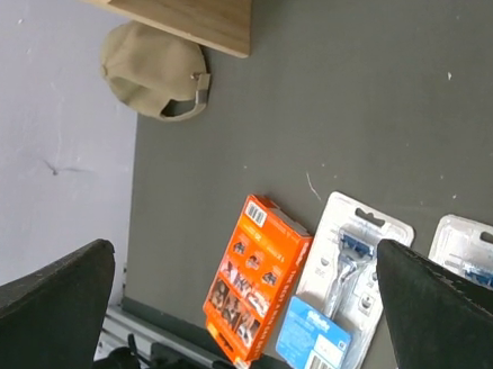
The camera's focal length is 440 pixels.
Is the orange pack leftward or rightward of the gripper? right
How much approach distance remains between the fingertips and the orange pack, in centimetres? 18.8
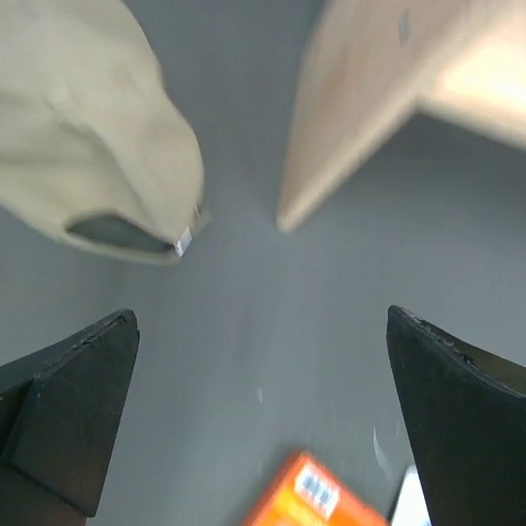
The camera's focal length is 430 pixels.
Is the orange pack leftward or rightward of the gripper? right
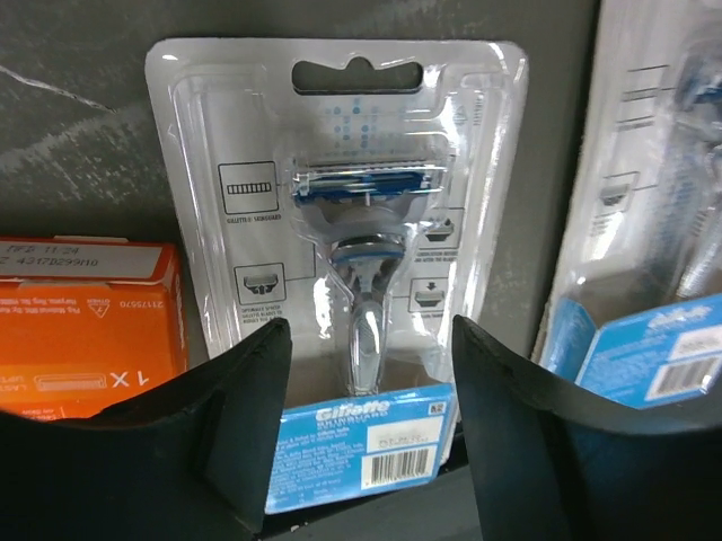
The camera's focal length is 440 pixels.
Is the orange pack seen at 94,329 leftward or rightward of the gripper? left
